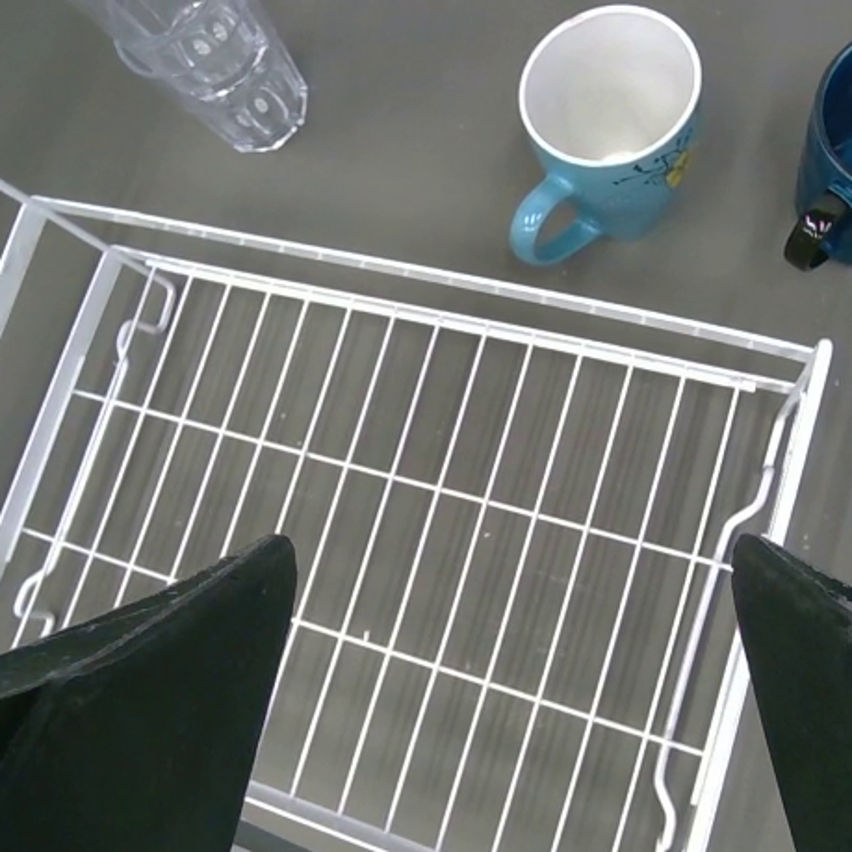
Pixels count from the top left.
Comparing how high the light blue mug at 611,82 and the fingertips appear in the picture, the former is higher.
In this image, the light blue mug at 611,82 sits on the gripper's right.
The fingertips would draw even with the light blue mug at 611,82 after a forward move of 0.303 m.
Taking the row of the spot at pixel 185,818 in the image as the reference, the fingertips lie above it.
